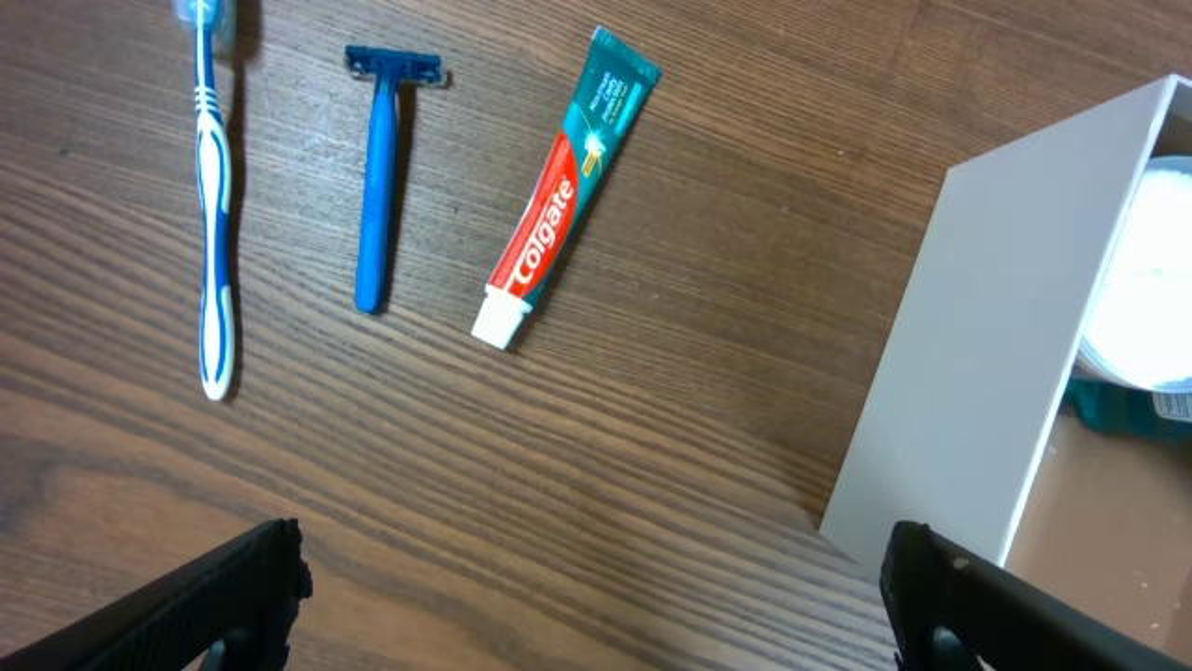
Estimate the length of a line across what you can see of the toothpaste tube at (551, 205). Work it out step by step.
Physical span ≈ 14.2 cm
Opposite edges: (484, 340), (630, 48)
Span in pixels = √((630 − 484)² + (340 − 48)²) = 326 px
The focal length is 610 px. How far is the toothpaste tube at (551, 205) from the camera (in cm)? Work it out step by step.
Depth = focal length × physical span / span in pixels = 610 × 14.2 / 326 = 26.6 cm
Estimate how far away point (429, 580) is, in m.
0.269
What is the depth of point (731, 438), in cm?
27.7
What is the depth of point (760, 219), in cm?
27.7
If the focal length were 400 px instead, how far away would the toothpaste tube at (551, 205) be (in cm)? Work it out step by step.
Depth = focal length × physical span / span in pixels = 400 × 14.2 / 326 = 17.4 cm
